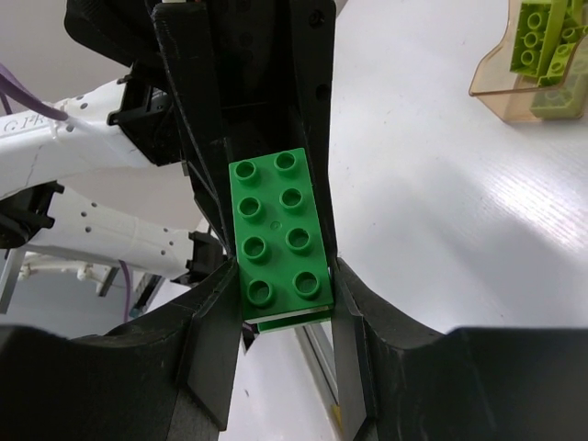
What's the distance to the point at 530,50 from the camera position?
0.340 meters.
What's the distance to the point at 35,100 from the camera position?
0.295 meters.
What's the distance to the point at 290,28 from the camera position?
0.162 meters.
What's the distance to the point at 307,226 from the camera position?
0.136 meters.
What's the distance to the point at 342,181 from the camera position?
0.546 meters.
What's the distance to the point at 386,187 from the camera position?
0.474 meters.
